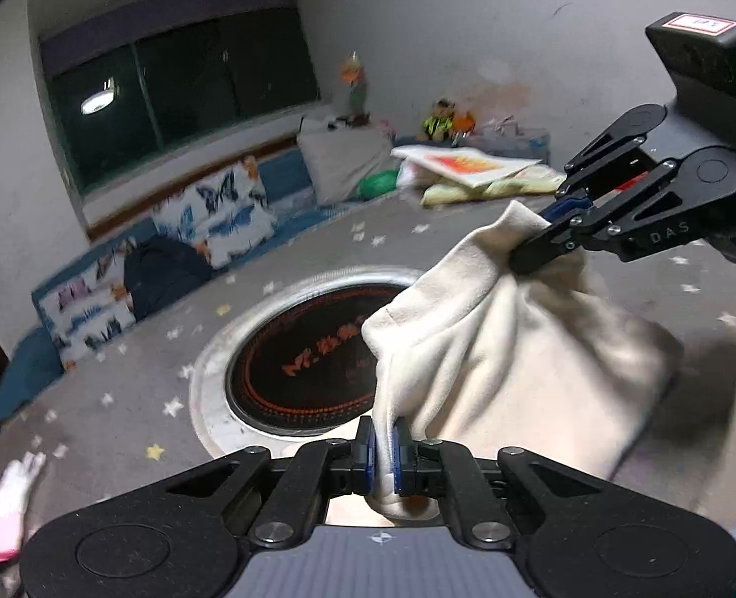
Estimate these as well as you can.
Going by depth from the camera, is the grey star-patterned table at <131, 374> the nearer one relative to the cream-white garment at <506, 354>? Yes or no?
Answer:
no
Going by depth from the camera, is the spot at pixel <160, 90> the nearer one relative to the round black heater plate at <306, 364>? Yes or no?
Answer:
no
Going by depth from the camera, is the spot at pixel <219, 505> the nearer one relative to the spot at pixel <329, 201>? Yes or no?
Answer:
yes
Going by depth from the camera, is the spot at pixel <235, 332> the nearer one relative to the spot at pixel <138, 149>? Yes or no?
Answer:
yes
Going by depth from the camera, is the spot at pixel <297, 466> the nearer one relative to the spot at pixel <236, 130>? Yes or no?
Answer:
yes
Length of the straight line joining the round black heater plate at <306, 364> and the cream-white garment at <506, 354>? (Unit: cm)
Answer:
22.1 cm
